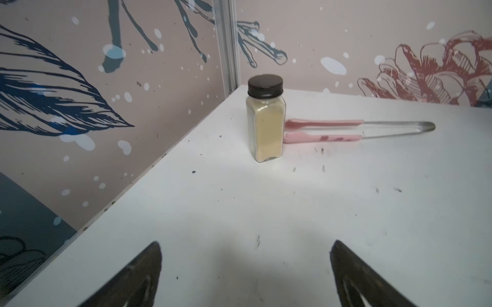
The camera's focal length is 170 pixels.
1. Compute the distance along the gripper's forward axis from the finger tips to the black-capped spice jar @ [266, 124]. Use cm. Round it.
14
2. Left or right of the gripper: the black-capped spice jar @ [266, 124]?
right
